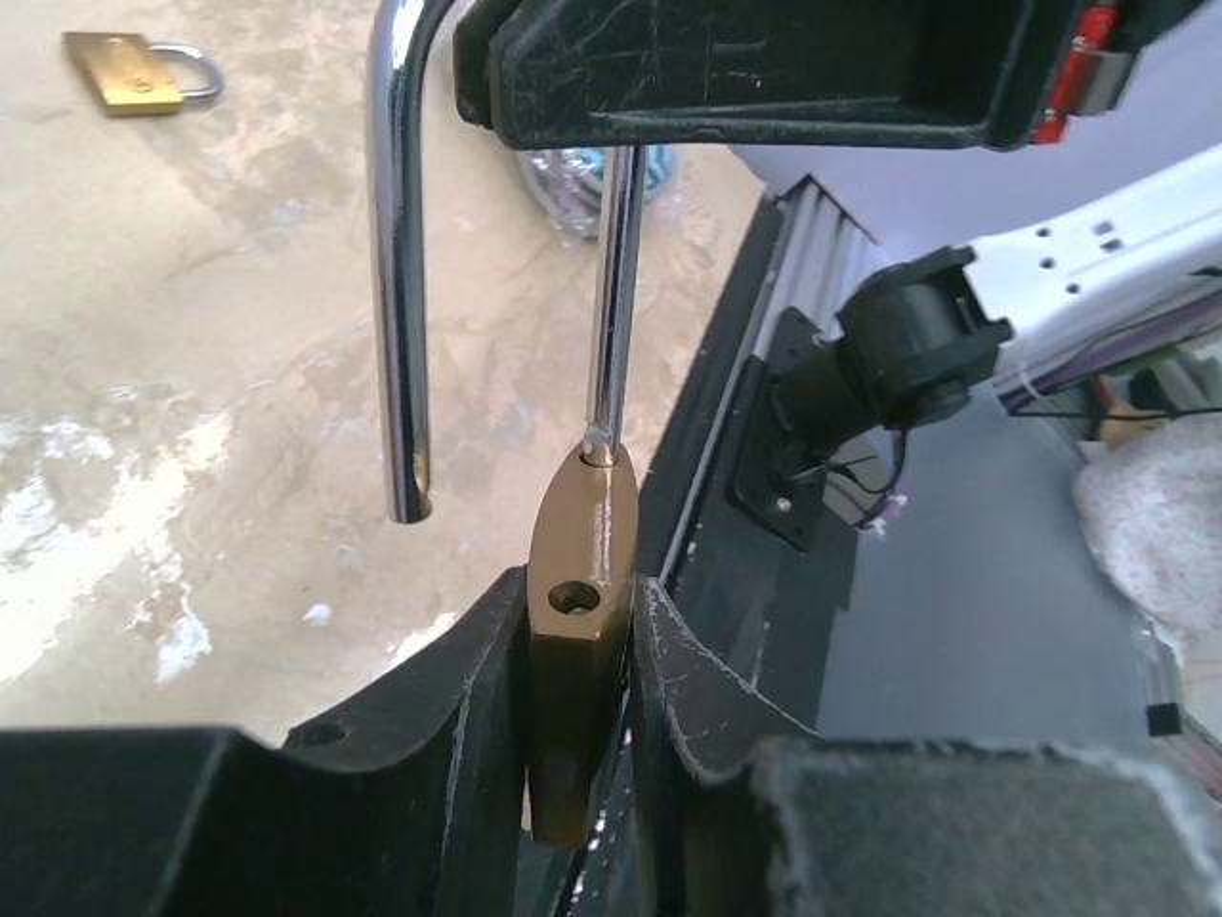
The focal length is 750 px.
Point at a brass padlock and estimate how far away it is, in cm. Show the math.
Location: (121, 65)
Edge pixels: (83, 74), (220, 74)
Size in the image = 220 − 83 = 137 px
Real size ≈ 5.8 cm
Depth = focal length × real size / size in the image = 750 × 5.8 / 137 = 31.8 cm
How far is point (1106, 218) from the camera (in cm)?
38.2
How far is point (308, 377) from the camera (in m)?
0.326
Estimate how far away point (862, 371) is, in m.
0.435
